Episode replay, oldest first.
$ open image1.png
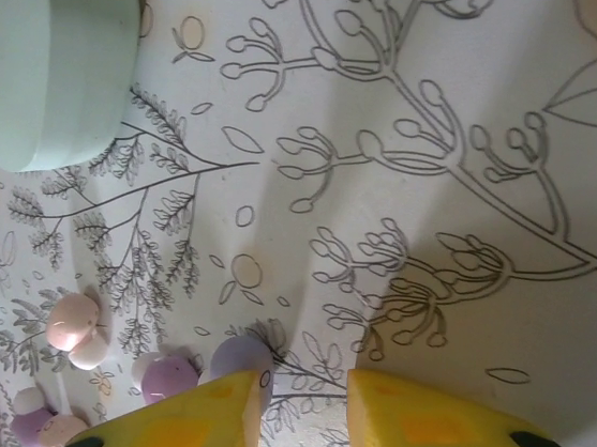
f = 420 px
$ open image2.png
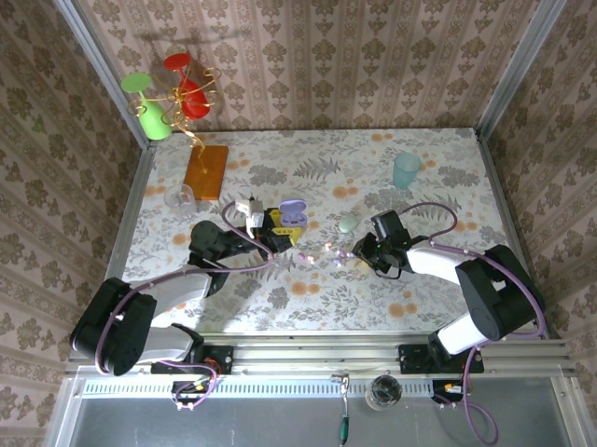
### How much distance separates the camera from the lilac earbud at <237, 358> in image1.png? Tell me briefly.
Maybe 3.9 inches.

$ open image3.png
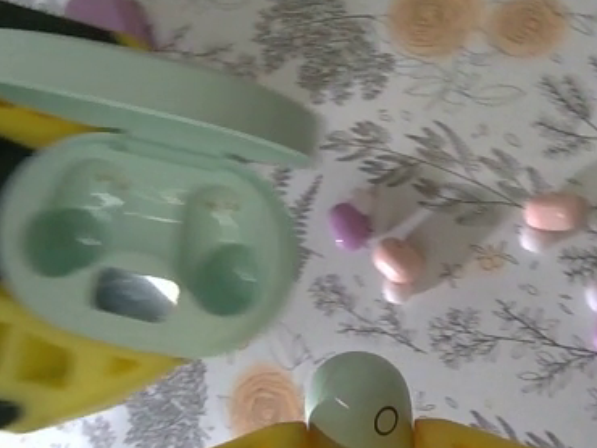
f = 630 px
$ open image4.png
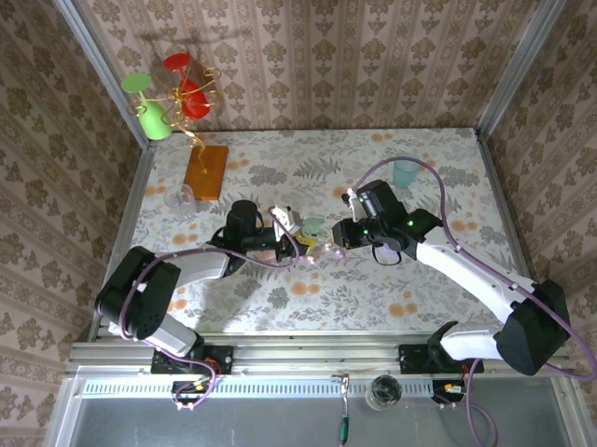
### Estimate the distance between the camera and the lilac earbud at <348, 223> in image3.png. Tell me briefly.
The depth is 10.5 inches.

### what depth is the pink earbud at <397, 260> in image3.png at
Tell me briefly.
Looks like 10.0 inches.

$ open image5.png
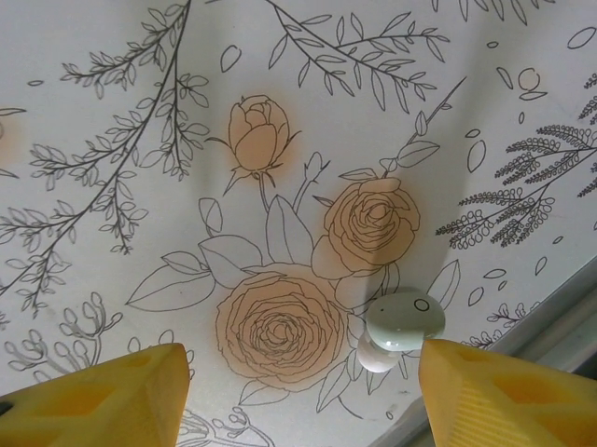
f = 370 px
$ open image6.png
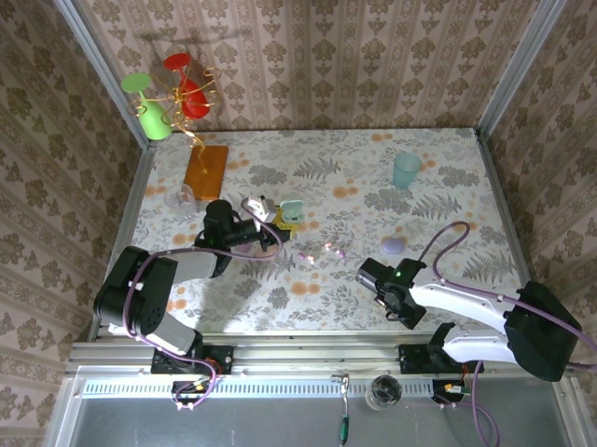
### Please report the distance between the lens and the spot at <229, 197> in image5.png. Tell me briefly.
3.9 inches from the camera.

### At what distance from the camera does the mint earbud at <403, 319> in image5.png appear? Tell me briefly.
I'd estimate 3.8 inches.

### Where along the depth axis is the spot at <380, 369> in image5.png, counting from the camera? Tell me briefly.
4.1 inches.

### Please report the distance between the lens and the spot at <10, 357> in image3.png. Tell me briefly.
The depth is 5.1 inches.

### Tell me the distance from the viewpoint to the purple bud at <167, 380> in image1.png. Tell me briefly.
Looks like 4.5 inches.

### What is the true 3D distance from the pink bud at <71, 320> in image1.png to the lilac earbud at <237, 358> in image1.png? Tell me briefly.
Roughly 2.6 inches.

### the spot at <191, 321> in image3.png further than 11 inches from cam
no

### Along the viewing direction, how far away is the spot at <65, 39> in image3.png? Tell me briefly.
The spot at <65, 39> in image3.png sits about 3.6 inches away.

